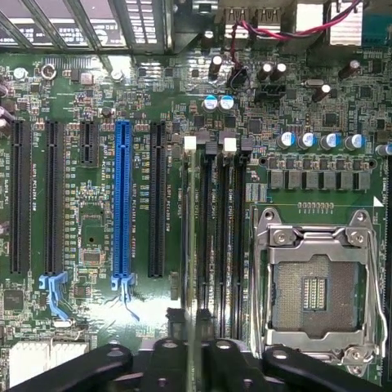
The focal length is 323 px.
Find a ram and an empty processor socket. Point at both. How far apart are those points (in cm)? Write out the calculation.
Ram: at (190, 244), depth ≈ 19.3 cm
Empty processor socket: at (314, 286), depth ≈ 19.3 cm
Difference in the image plane ≈ 7.9 cm
Depth difference = 19.3 − 19.3 = 0.0 cm
Distance = √(difference in the image plane² + depth difference²) = √(7.9² + 0.0²) = 7.9 cm
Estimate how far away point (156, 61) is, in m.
0.194
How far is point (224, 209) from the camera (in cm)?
19.3
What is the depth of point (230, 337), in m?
0.193
